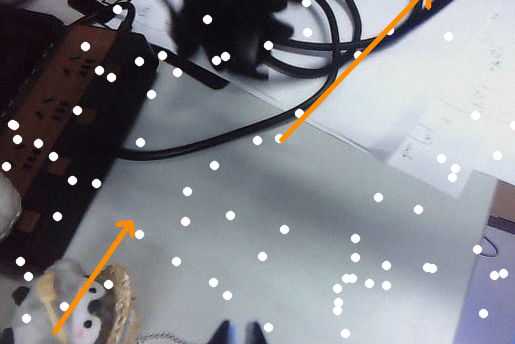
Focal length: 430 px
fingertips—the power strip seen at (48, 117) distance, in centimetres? 29
